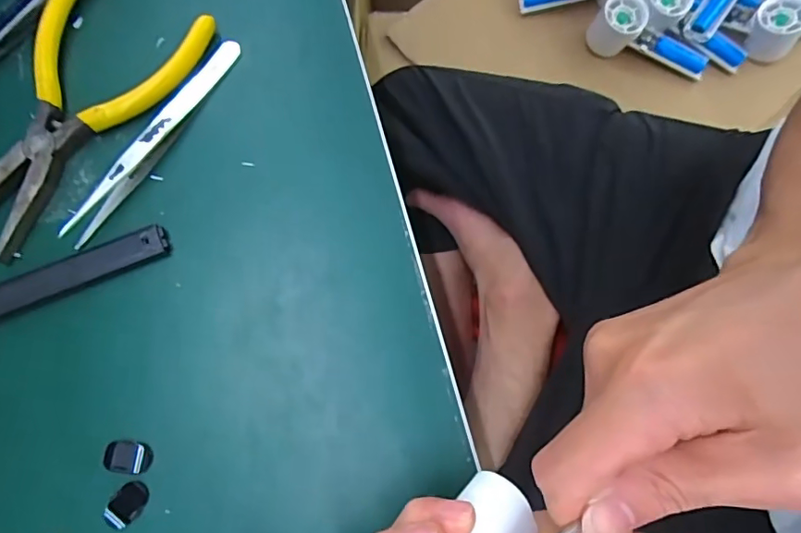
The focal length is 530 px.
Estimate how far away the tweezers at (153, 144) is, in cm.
25.1
